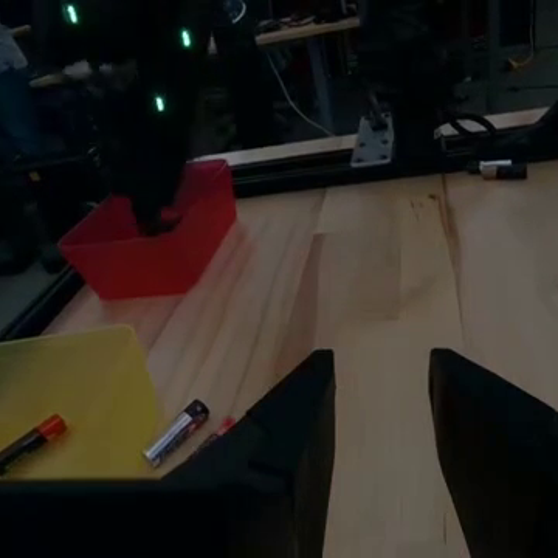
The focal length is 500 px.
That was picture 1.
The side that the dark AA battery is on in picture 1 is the left.
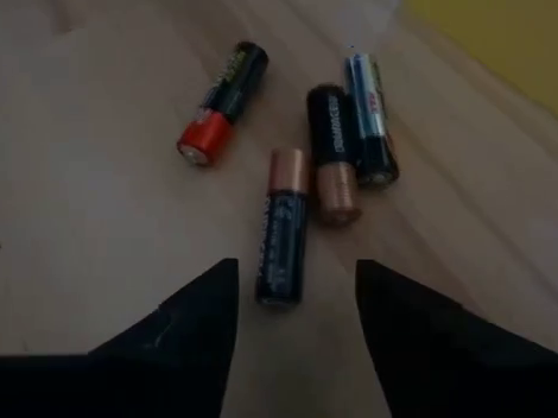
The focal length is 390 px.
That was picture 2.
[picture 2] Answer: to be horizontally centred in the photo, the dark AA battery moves left.
